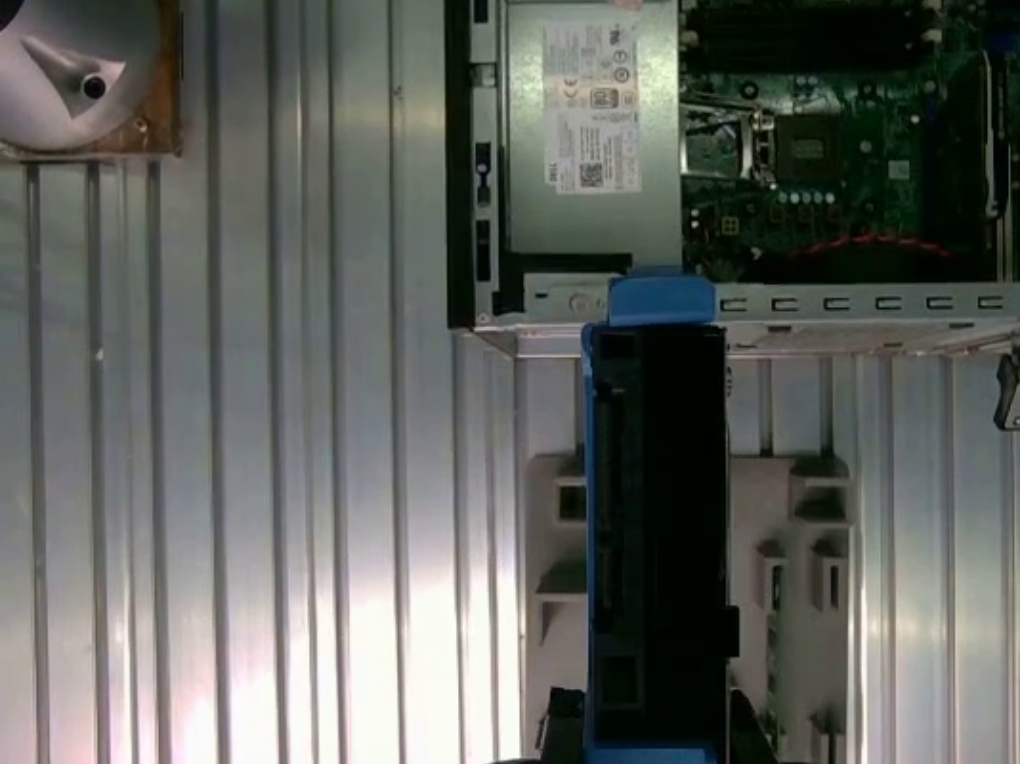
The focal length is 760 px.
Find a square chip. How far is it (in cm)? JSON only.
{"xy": [808, 136], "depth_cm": 47.0}
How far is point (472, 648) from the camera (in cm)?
49.3
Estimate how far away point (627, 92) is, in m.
0.33
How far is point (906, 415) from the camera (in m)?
0.49
